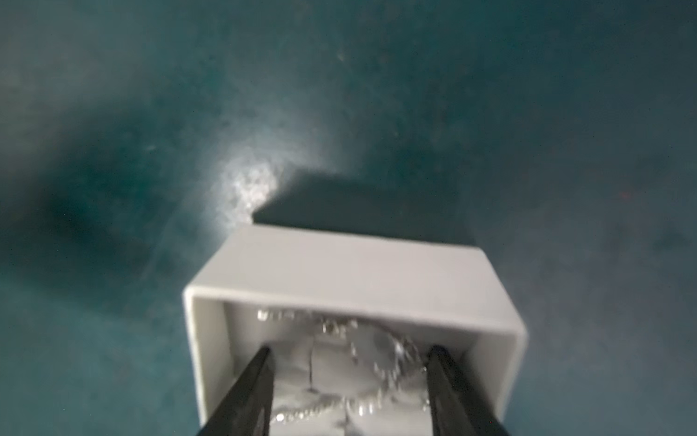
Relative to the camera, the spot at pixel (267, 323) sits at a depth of 10 cm.
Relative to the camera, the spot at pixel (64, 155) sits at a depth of 10 cm.
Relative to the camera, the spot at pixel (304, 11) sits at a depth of 8 cm.
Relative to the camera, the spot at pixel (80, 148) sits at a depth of 10 cm.
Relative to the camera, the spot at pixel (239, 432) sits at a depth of 7 cm.
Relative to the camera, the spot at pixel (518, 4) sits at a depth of 7 cm.
